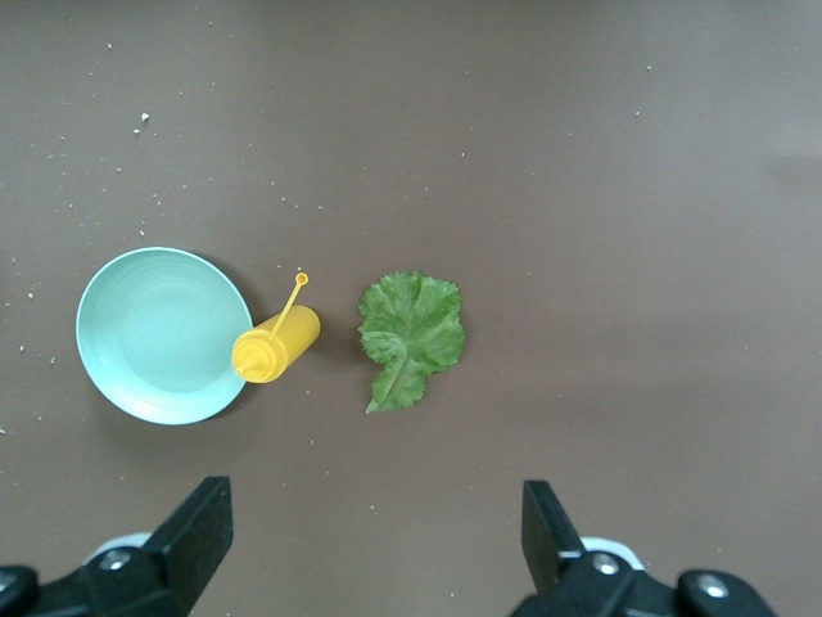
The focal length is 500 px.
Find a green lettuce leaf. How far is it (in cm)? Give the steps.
Pixel: (412, 333)
Endpoints: (406, 273), (418, 400)
Size in the image = sqrt((418 - 406)^2 + (400 - 273)^2) = 128 px
Actual size ≈ 14.3 cm
Distance from the camera = focal length * actual size / size in the image = 500 * 14.3 / 128 = 55.9 cm
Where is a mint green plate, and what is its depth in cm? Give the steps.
Pixel: (161, 315)
Endpoints: (152, 422), (172, 249)
Size in the image = sqrt((172 - 152)^2 + (422 - 249)^2) = 174 px
Actual size ≈ 19.8 cm
Distance from the camera = focal length * actual size / size in the image = 500 * 19.8 / 174 = 56.9 cm
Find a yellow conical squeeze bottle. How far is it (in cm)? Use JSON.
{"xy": [266, 350], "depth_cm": 40.9}
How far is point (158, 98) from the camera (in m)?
0.524
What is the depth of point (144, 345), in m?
0.564
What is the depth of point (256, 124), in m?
0.526
